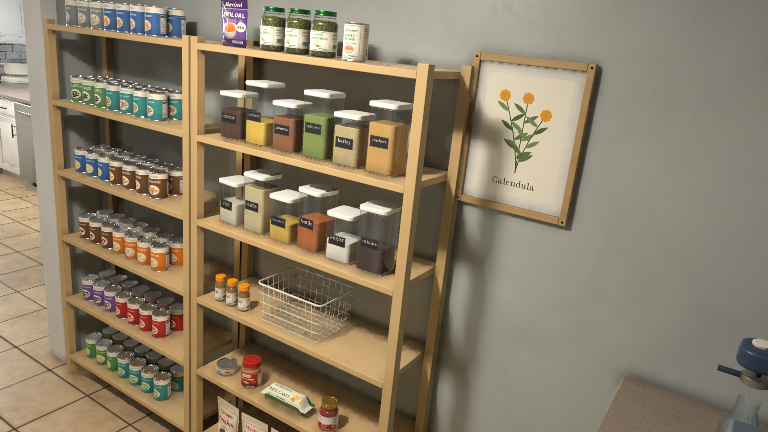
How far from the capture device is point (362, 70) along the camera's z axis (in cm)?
165.1

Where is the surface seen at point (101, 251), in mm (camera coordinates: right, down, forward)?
(-1275, 160, 2625)

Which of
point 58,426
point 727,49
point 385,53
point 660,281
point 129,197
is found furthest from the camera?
point 58,426

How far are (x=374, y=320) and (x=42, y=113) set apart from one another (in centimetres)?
187.2

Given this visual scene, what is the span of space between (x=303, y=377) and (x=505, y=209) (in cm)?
114.4

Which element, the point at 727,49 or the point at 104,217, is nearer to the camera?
the point at 727,49

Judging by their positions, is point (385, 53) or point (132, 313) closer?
point (385, 53)

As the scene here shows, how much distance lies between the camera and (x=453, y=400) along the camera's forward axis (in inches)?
81.49

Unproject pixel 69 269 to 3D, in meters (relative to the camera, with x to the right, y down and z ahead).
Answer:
(-1.533, 0.261, 2.837)

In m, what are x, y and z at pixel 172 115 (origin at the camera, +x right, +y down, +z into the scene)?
(-0.856, -0.407, 2.355)

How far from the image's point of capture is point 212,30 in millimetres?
2376

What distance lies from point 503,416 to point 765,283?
90.5cm

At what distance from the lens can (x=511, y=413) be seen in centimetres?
195.0

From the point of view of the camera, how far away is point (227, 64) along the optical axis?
236.6cm

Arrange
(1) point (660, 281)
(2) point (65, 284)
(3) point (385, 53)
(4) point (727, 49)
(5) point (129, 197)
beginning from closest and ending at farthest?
1. (4) point (727, 49)
2. (1) point (660, 281)
3. (3) point (385, 53)
4. (5) point (129, 197)
5. (2) point (65, 284)

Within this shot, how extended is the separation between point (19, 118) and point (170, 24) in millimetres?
4414

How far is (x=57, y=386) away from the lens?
9.464 ft

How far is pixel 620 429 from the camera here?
145.1 centimetres

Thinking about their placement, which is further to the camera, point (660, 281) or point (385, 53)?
point (385, 53)

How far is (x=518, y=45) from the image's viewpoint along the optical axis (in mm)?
1700

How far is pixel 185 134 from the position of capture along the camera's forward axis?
2127mm

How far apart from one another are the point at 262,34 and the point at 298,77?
1.060ft

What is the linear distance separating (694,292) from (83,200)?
2.77 meters
